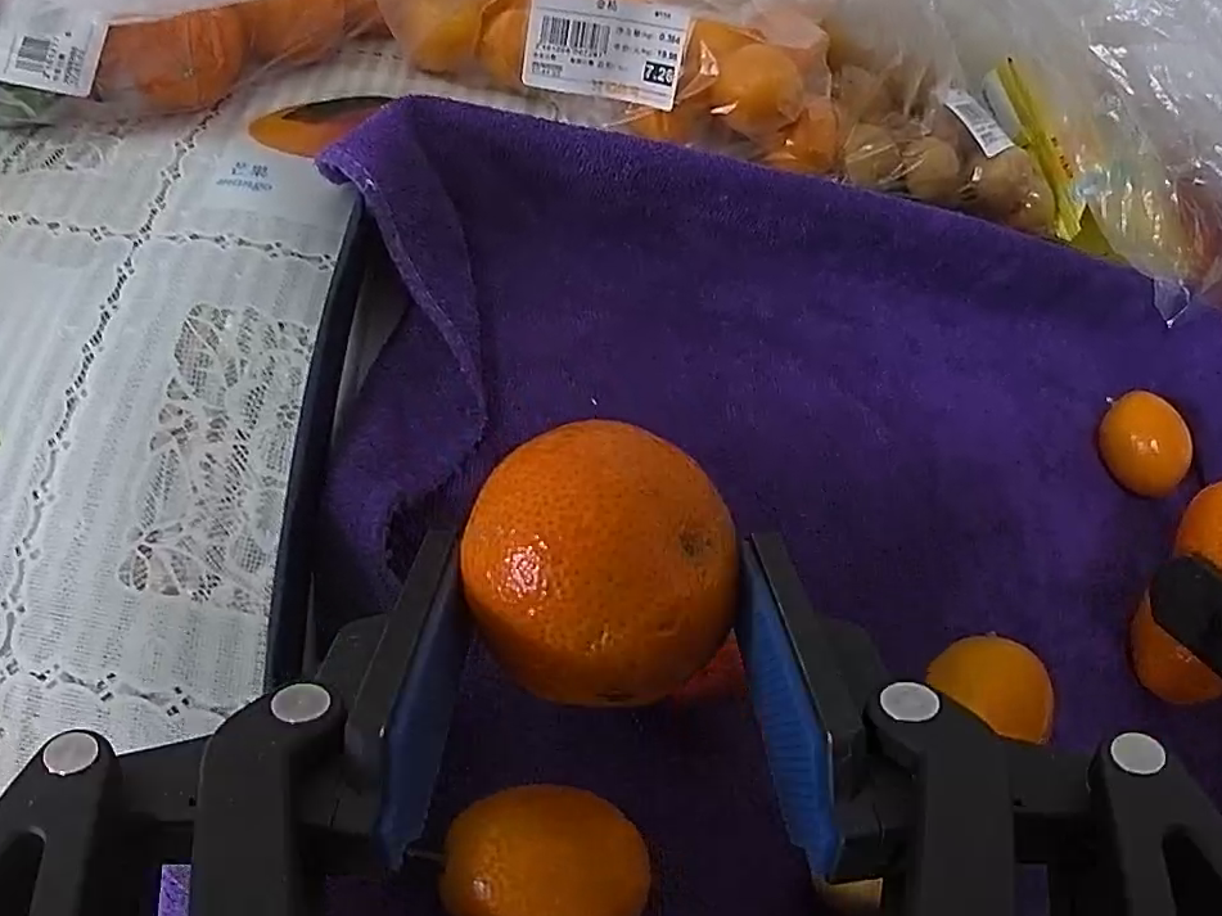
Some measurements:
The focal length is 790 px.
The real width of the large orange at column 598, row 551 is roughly 3.8 centimeters.
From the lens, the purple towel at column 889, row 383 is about 22.5 centimeters away.
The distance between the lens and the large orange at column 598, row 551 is 9.8 centimeters.
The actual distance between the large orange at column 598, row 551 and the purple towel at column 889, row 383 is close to 15.4 centimeters.
